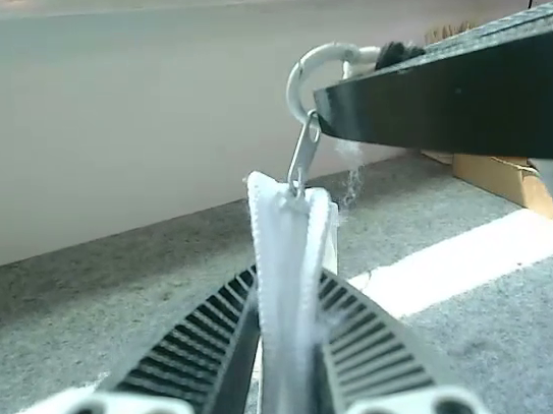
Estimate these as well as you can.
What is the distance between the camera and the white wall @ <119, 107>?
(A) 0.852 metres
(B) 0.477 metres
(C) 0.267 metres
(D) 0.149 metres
(B)
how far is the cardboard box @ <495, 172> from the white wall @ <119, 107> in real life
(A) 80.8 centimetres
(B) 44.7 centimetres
(B)
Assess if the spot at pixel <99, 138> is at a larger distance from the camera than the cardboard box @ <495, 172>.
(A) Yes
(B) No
(B)
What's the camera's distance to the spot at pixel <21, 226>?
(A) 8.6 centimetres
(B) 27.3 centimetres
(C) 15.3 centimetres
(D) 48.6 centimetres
(D)
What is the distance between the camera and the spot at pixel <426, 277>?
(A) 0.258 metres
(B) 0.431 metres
(B)
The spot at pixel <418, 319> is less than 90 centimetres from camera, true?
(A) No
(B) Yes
(B)
